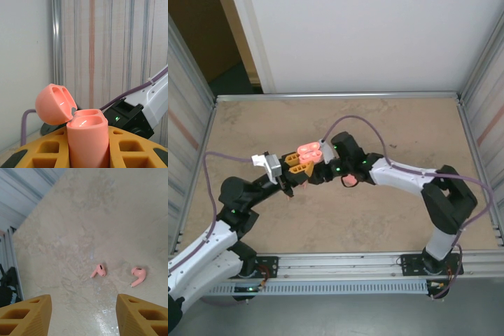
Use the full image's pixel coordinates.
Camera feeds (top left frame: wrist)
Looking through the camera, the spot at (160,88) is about 0.237 meters away.
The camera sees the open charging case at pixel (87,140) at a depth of 0.059 meters.
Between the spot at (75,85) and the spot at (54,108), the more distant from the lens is the spot at (75,85).
